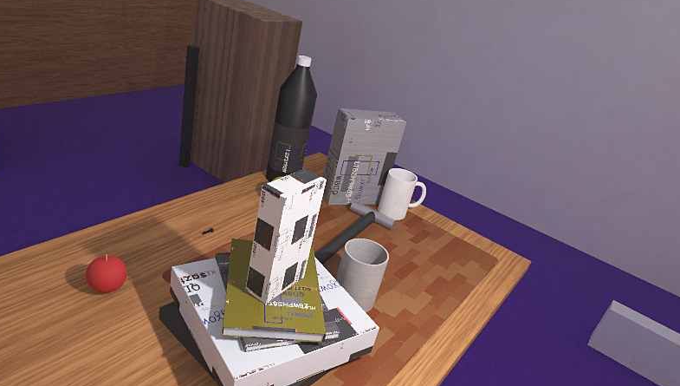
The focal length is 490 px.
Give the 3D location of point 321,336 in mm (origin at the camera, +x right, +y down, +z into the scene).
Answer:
(-25, 194, 656)

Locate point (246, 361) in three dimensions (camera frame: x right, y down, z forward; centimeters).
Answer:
(-11.9, 21.3, 61.5)

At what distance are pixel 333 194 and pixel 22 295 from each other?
656 millimetres

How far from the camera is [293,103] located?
110.4 centimetres

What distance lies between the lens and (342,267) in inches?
33.00

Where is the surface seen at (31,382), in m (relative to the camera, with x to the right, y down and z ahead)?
(-0.390, 0.240, 0.607)

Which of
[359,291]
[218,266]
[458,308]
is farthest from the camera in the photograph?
[458,308]

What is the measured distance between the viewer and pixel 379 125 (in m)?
1.11

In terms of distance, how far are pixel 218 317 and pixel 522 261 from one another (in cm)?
75.7

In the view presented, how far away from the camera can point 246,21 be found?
7.945 feet

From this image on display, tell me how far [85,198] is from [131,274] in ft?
6.09

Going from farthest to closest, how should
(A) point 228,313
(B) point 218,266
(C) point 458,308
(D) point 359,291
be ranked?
(C) point 458,308 > (D) point 359,291 > (B) point 218,266 > (A) point 228,313

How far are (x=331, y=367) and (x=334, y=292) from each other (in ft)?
0.38

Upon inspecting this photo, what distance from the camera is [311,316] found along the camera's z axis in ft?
2.22

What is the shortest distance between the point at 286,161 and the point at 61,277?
551 millimetres

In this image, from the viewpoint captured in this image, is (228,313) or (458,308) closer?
(228,313)

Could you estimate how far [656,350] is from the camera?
211.3 cm

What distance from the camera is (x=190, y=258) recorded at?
34.95 inches

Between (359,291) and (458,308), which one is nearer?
(359,291)

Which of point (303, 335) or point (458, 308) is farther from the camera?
point (458, 308)

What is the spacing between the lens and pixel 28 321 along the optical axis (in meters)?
0.69

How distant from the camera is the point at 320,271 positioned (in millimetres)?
810

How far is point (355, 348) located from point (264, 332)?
150 mm
